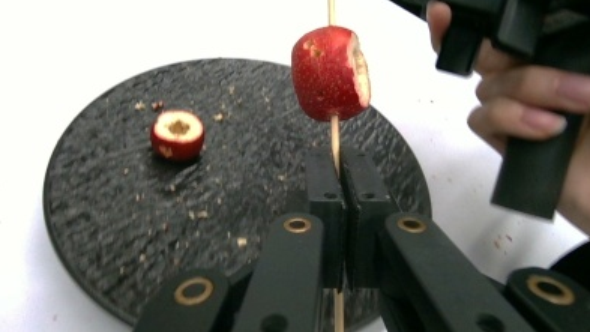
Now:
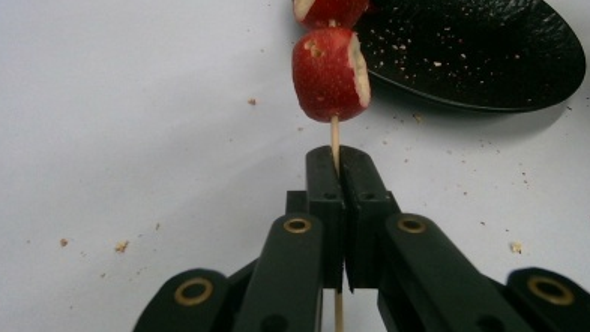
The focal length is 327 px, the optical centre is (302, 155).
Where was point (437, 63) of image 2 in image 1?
[243, 240]
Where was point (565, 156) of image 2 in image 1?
out of view
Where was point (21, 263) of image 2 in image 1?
out of view
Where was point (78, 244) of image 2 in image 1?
out of view
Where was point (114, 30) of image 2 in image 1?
out of view
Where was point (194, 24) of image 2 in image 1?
out of view
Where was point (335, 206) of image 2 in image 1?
on the gripper
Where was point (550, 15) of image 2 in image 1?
[407, 160]
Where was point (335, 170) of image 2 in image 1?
on the gripper
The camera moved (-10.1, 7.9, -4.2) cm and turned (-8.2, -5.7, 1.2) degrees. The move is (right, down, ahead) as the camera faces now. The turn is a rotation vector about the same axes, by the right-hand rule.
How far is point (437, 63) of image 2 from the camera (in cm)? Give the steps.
In image 1: (243, 240)
Lens distortion: small
Corrected for the turn = (243, 240) rotated by (8.2, 5.7, -1.2) degrees = (278, 192)
Disparity in x = 278 − 437 = -159 px
Pixels from centre = 278 − 302 = -24 px
Depth = (focal length × move right − pixels from centre × move ahead) ÷ disparity = (327 × (-10.1) − (-24) × (-4.2)) ÷ (-159) = (-3302.7 − 100.8) ÷ (-159) = -3403.5 ÷ (-159) = 21.4 cm
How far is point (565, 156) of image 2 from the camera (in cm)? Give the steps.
In image 1: out of view, so can't triangulate
Depth by eye ≈ 19.1 cm
